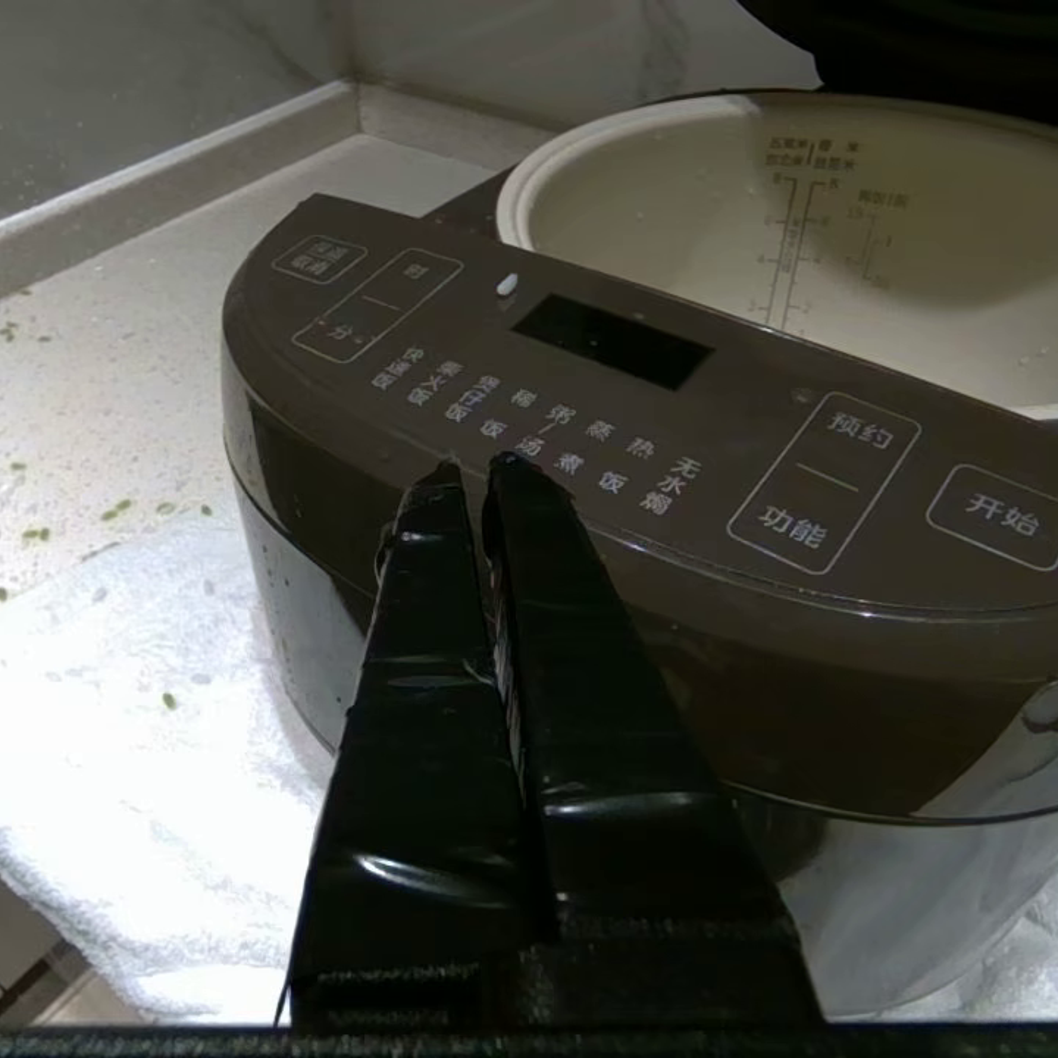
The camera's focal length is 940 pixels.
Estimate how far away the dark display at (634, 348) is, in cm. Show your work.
True span ≈ 4.0 cm
Opposite edges: (529, 311), (693, 369)
Span in pixels = sqrt((693 - 529)^2 + (369 - 311)^2) = 174 px
Distance = focal length * true span / span in pixels = 940 * 4.0 / 174 = 21.6 cm
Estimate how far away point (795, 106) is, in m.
0.382
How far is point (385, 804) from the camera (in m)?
0.083
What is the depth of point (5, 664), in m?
0.391
